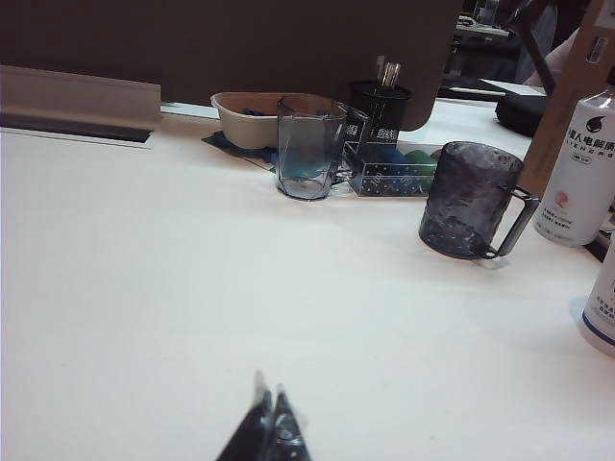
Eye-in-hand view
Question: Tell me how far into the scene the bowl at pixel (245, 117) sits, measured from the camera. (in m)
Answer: 0.531 metres

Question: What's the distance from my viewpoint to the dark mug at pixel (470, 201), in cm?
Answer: 40.1 centimetres

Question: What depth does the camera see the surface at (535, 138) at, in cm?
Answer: 57.5 centimetres

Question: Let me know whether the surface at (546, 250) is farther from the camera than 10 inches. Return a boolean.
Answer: True

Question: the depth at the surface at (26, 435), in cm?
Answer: 22.3 centimetres

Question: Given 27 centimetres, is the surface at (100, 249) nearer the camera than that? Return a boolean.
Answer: False

